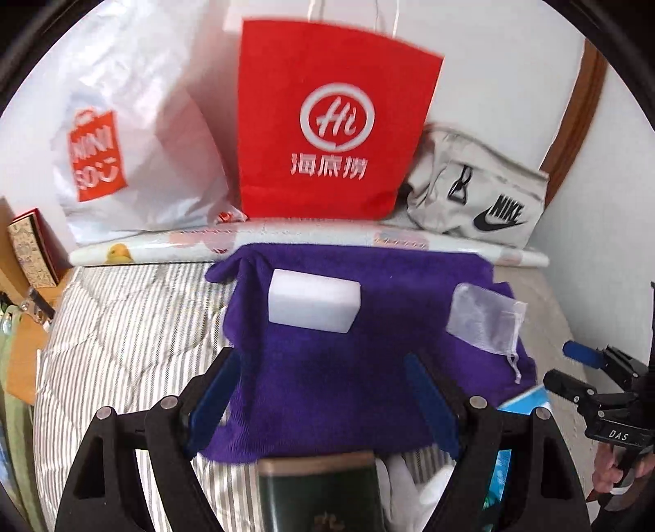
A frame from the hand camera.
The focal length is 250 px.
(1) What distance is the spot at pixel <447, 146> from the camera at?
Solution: 11.8 inches.
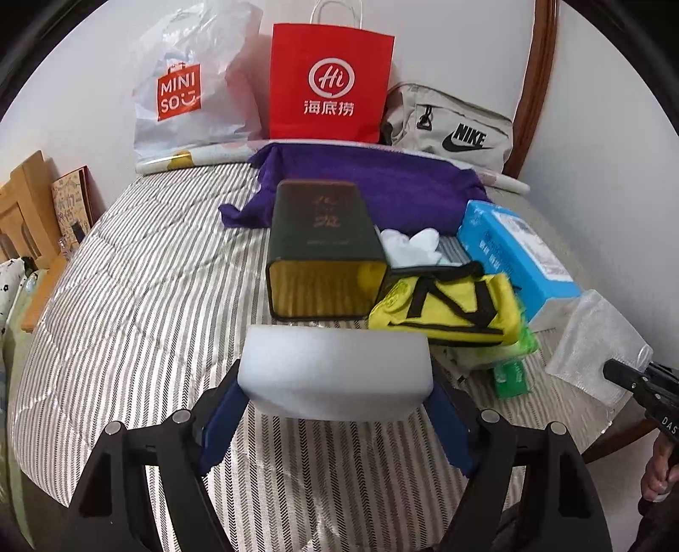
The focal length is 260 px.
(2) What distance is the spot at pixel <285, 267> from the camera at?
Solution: 6.1 inches.
